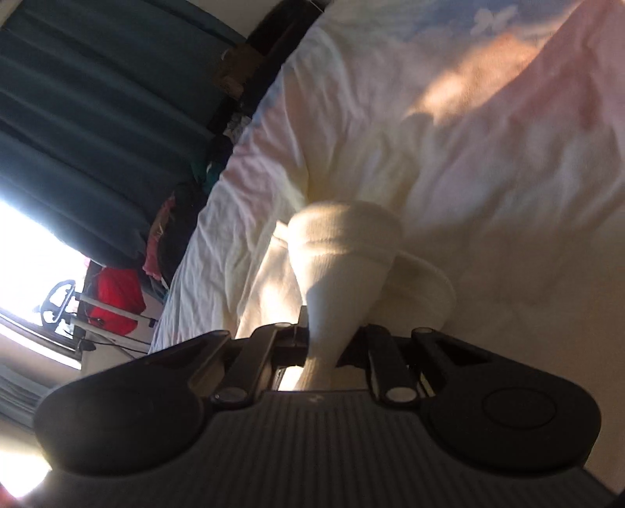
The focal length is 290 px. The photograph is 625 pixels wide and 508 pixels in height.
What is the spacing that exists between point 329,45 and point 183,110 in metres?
1.27

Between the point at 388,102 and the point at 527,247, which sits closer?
the point at 527,247

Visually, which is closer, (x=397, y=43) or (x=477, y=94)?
(x=477, y=94)

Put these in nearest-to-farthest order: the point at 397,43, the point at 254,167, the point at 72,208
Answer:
1. the point at 397,43
2. the point at 254,167
3. the point at 72,208

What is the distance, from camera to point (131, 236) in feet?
4.42

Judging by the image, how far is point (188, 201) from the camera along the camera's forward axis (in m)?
1.11

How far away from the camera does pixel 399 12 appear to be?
373mm

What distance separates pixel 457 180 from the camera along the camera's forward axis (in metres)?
0.21

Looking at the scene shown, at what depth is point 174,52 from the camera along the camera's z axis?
1.31 meters

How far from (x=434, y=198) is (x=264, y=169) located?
31.9cm

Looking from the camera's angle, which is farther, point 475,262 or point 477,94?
point 477,94

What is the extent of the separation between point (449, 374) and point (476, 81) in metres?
0.27

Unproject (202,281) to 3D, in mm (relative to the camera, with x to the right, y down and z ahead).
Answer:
(-208, 72, 495)

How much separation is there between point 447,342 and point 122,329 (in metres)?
1.47

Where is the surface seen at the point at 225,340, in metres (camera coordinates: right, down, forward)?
(-0.029, 0.031, 0.085)

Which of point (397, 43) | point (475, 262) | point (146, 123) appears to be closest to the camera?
point (475, 262)

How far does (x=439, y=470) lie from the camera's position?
1.34 inches

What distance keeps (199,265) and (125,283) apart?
0.93 metres

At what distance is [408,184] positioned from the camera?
252 mm

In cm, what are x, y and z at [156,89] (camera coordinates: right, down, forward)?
(-93.0, -87.9, 130.9)

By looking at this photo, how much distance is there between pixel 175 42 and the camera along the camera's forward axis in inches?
50.94

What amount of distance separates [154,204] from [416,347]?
1.66 m

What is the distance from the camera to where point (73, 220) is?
114.9cm
